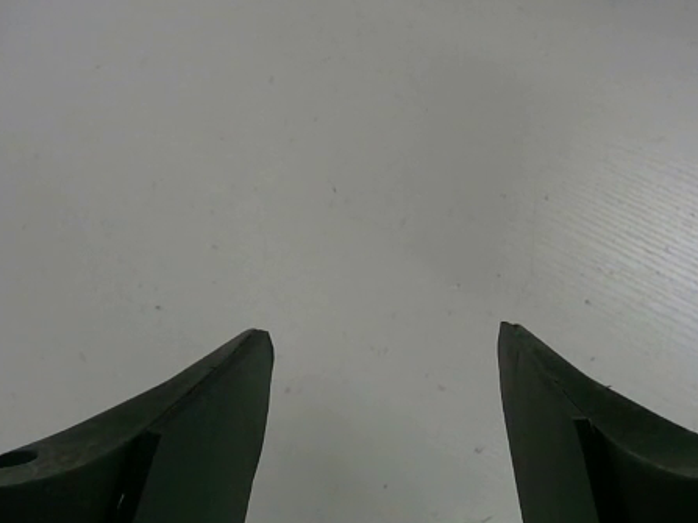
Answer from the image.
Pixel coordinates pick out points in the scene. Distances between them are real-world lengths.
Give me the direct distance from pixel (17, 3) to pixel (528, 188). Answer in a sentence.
The estimated distance from pixel (528, 188) to pixel (17, 3) is 36.3 cm.
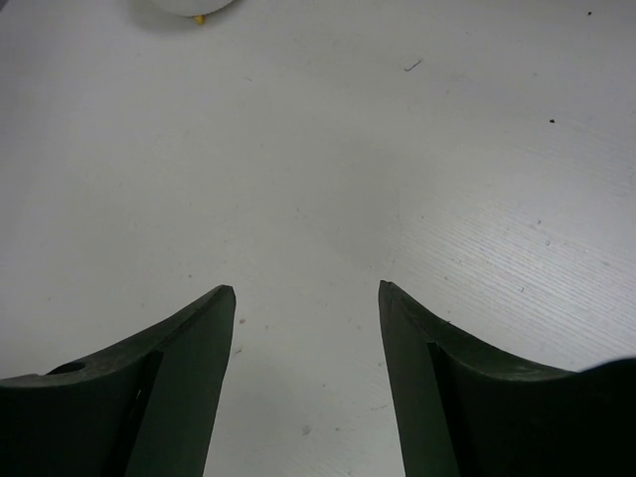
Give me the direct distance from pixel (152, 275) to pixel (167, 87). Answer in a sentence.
The estimated distance from pixel (167, 87) to pixel (152, 275) is 21.1 cm.
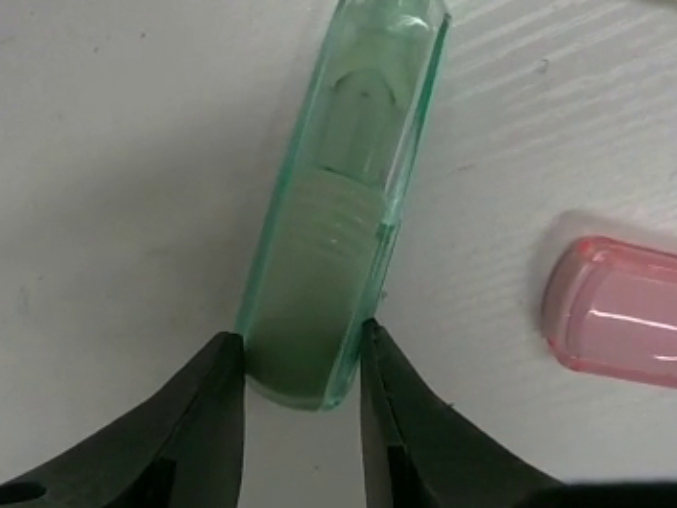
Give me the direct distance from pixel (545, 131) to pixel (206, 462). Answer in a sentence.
The estimated distance from pixel (206, 462) to pixel (545, 131) is 9.2 cm.
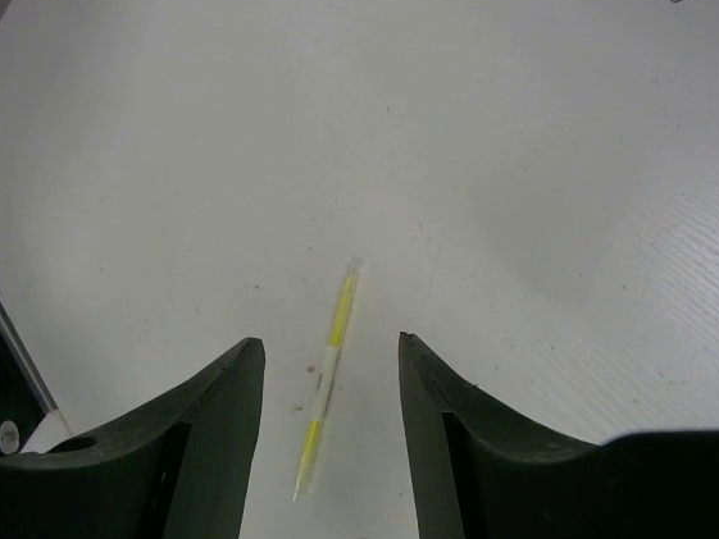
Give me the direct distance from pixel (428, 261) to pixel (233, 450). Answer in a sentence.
The estimated distance from pixel (233, 450) to pixel (428, 261) is 20.9 cm.
